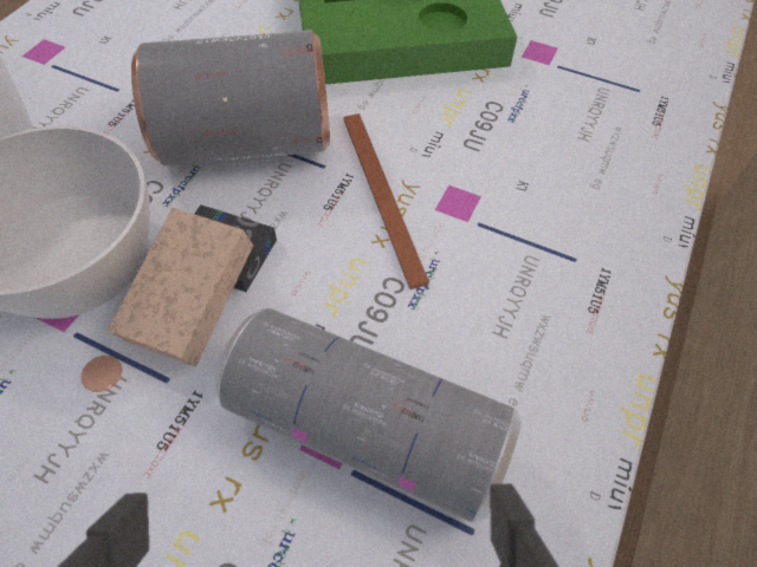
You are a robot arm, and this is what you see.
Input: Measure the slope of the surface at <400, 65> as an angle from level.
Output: around 90 deg
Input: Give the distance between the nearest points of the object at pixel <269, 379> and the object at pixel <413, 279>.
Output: around 6 centimeters
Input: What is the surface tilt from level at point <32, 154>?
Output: around 78 deg
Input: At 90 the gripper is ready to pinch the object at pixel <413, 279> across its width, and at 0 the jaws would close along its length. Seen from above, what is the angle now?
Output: around 75 deg
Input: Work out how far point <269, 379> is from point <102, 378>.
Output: around 11 centimeters
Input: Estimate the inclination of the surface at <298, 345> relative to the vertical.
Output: around 77 deg
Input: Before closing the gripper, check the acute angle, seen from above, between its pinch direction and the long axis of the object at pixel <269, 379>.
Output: around 26 deg
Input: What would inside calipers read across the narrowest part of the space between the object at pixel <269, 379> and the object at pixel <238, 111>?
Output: around 12 centimeters
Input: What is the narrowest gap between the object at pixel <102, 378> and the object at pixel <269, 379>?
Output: around 6 centimeters
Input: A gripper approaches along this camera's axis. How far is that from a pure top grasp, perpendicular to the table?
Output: around 33 deg
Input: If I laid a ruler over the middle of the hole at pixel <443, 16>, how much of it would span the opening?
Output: around 4 centimeters
